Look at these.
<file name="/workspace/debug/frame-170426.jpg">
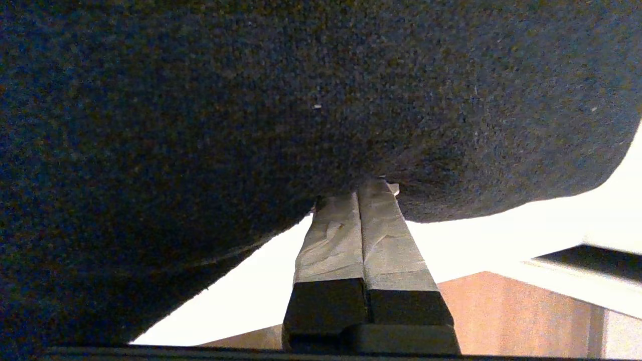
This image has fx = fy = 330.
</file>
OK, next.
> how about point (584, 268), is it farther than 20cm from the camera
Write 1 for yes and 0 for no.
1
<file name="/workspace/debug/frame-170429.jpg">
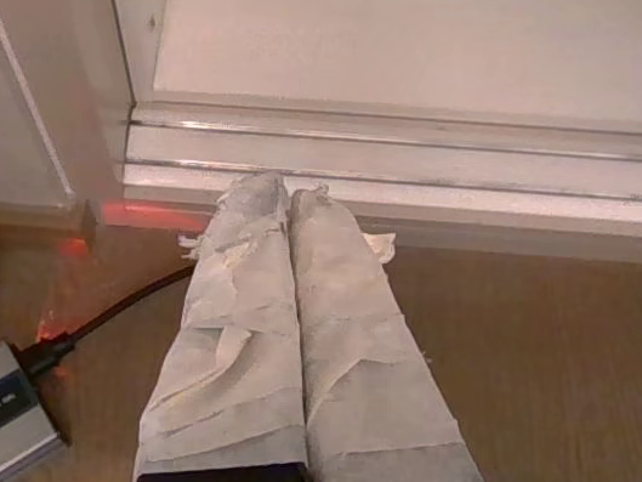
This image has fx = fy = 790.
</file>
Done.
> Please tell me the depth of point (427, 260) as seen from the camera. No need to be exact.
79cm.
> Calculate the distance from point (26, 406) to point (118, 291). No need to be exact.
15cm.
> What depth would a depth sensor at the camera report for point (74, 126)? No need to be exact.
60cm.
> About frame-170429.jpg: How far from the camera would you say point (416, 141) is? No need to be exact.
77cm.
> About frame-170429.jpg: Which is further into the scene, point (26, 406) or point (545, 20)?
Point (545, 20).
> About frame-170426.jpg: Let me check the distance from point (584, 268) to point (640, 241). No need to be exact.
7cm.
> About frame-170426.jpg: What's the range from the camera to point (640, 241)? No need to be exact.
38cm.
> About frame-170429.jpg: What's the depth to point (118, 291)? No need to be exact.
73cm.
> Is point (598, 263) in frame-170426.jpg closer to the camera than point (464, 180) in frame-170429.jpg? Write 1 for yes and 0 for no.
1
